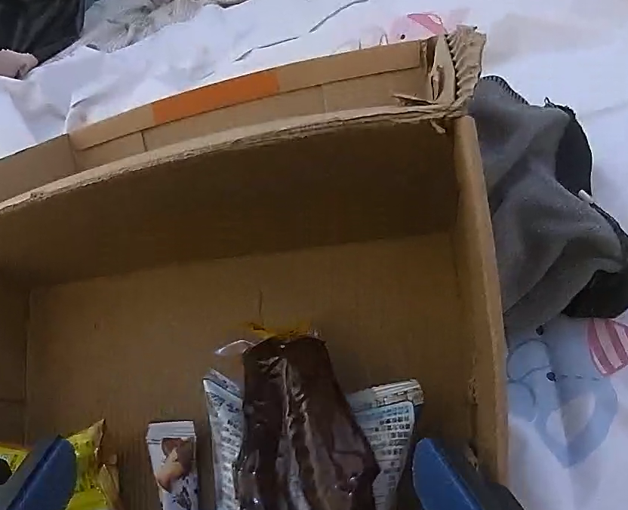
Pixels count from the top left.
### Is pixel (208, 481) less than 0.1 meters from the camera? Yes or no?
No.

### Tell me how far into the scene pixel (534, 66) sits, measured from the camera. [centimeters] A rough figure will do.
35

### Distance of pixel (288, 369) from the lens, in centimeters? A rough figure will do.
18

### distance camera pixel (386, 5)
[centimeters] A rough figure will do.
50

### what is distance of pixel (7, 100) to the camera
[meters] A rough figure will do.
0.47

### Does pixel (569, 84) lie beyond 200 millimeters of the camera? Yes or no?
Yes.

